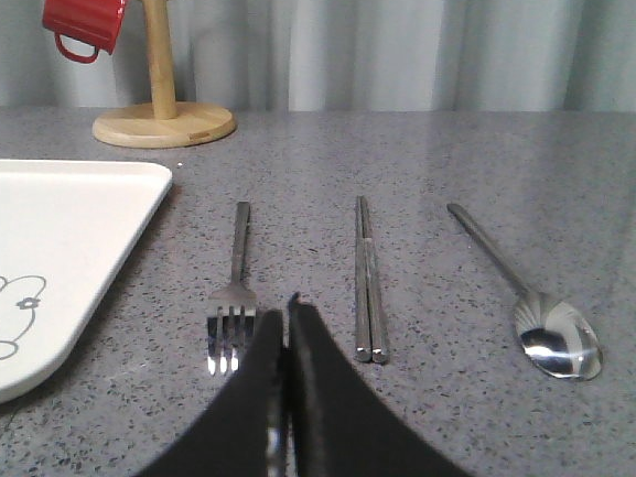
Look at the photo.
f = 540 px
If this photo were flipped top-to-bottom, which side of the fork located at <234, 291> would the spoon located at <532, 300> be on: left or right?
Right

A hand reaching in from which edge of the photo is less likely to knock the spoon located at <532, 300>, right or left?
Left

